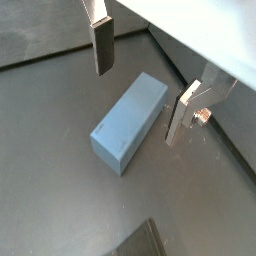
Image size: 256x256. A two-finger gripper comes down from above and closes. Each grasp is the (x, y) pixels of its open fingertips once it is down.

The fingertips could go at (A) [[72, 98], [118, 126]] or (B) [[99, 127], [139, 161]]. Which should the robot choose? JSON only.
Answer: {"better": "B", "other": "finger_hits_object"}

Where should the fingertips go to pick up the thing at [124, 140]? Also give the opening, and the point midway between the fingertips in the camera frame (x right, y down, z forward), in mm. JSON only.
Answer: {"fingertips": [[111, 105], [158, 141]], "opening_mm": 72, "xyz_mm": [11, -7, 195]}

